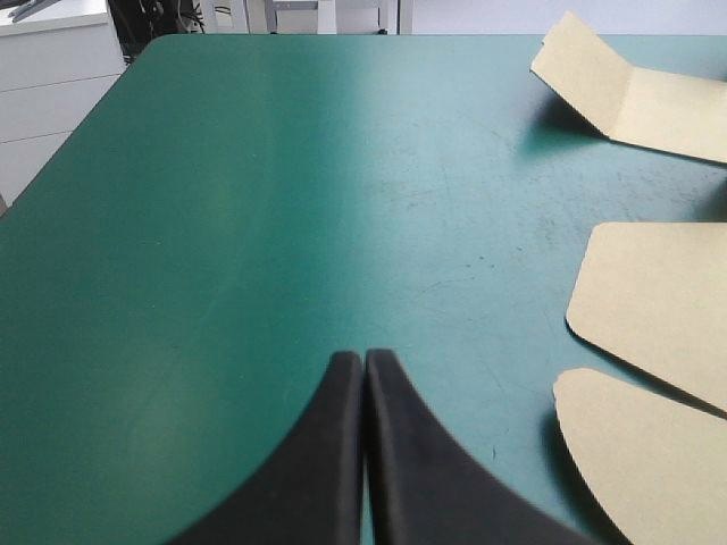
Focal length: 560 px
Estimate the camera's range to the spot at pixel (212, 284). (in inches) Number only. 15.0
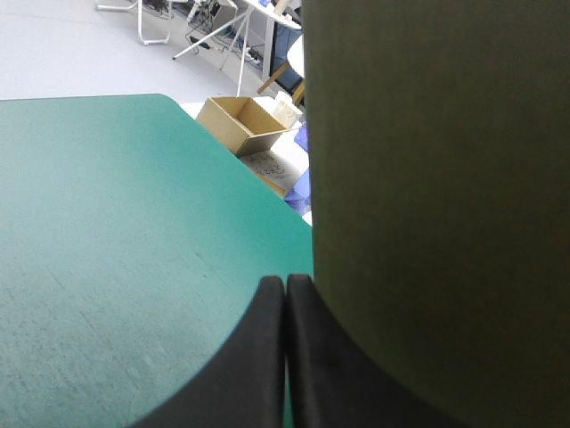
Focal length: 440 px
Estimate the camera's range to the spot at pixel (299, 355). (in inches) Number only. 3.2
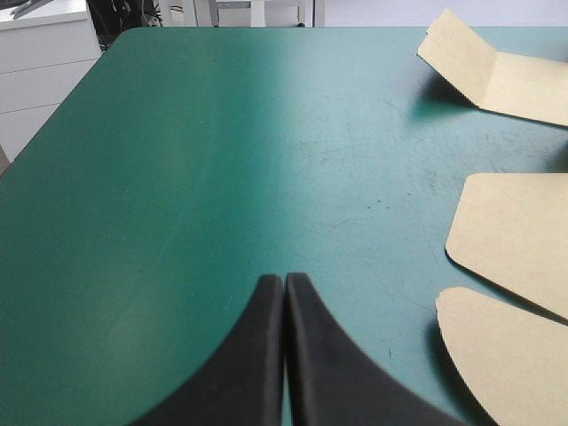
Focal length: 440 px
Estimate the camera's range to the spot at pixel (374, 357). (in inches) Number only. 11.2
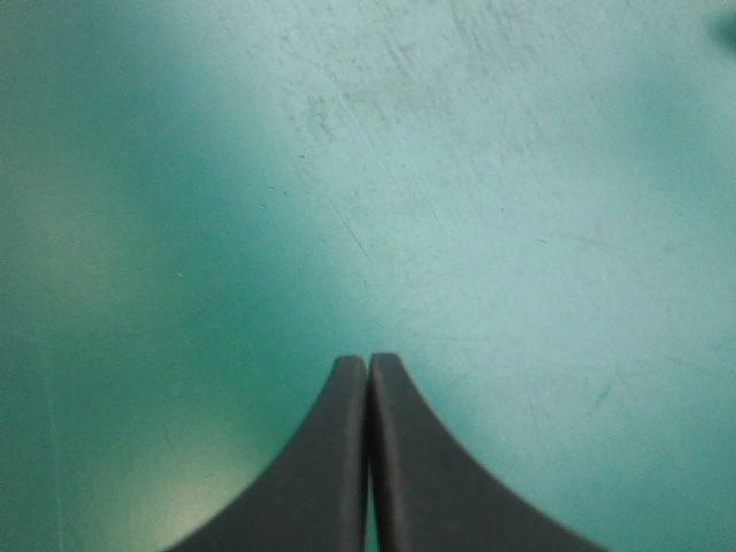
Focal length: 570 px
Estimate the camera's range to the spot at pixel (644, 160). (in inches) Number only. 14.2
